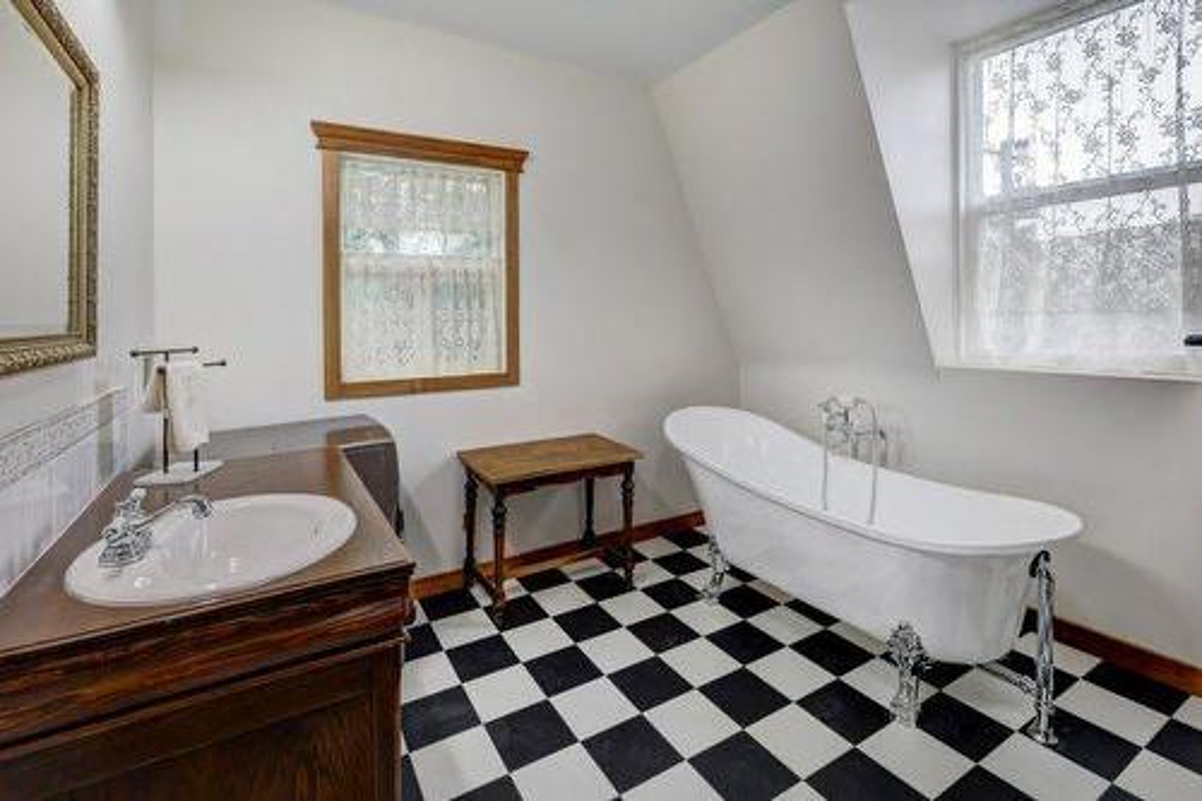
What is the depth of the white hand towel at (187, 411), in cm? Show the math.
Edges: (183, 360), (189, 452)
True size ≈ 25.0 cm
Apparent size = √((189 - 183)² + (452 - 360)²) = 92 px
Focal length ≈ 590 px
Distance = focal length · true size / apparent size = 590 · 25.0 / 92 = 160.3 cm
